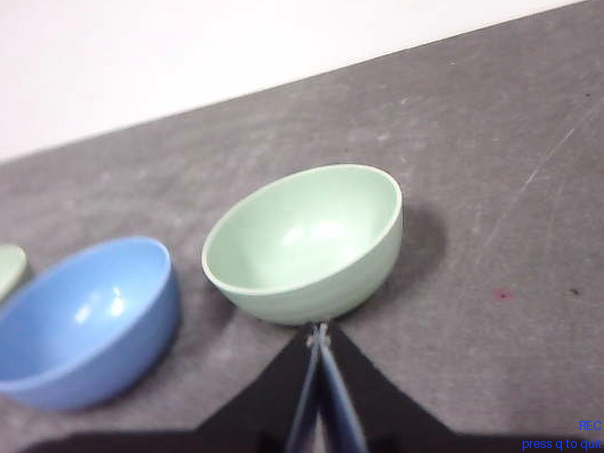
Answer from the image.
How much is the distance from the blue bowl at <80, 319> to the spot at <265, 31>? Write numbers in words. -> Fifty-one centimetres.
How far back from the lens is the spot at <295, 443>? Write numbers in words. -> Nine centimetres.
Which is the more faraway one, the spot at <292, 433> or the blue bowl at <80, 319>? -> The blue bowl at <80, 319>.
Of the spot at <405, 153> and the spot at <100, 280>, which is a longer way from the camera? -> The spot at <405, 153>.
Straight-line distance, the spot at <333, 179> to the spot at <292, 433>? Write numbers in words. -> Thirty centimetres.
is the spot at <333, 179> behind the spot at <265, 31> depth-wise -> No.
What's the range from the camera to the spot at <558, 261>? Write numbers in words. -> Thirty centimetres.
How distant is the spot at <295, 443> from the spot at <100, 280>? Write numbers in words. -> Thirty-six centimetres.
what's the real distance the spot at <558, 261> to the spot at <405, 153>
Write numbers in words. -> Twenty-one centimetres.
